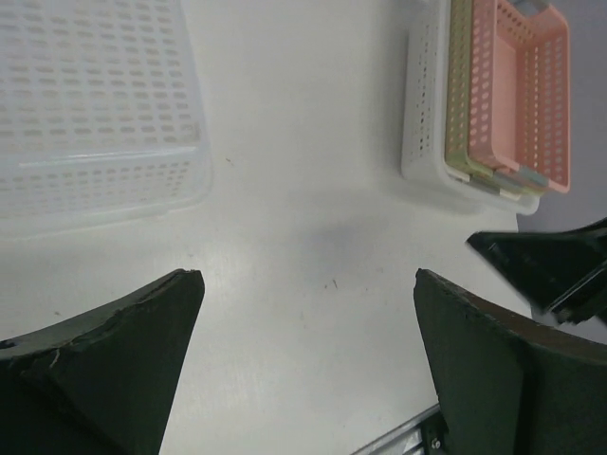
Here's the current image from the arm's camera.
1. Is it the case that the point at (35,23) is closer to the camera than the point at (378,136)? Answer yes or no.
yes
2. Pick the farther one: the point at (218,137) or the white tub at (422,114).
The white tub at (422,114) lies farther out.
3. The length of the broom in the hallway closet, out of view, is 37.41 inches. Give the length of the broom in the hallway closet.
37.41 inches
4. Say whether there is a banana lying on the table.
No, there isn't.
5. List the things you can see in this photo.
A white slotted basket, a stack of white, tan and pink baskets, a pale tabletop, dark gripper fingers, and a blurry dark object at the right edge.
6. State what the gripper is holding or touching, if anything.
The gripper does not appear to be holding anything; the space between its fingers is empty.
